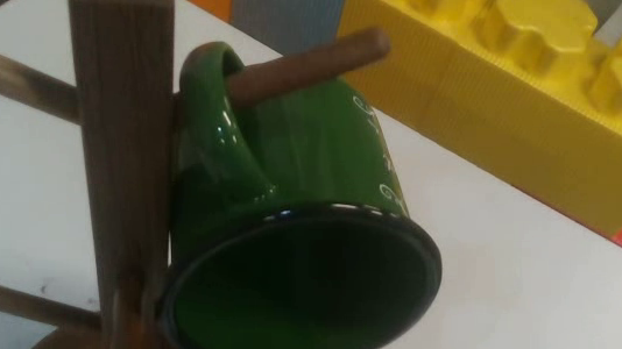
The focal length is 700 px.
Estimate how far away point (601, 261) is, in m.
0.563
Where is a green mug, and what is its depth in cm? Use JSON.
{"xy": [303, 266], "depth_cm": 26.8}
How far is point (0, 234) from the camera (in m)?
0.440
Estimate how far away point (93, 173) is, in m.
0.193
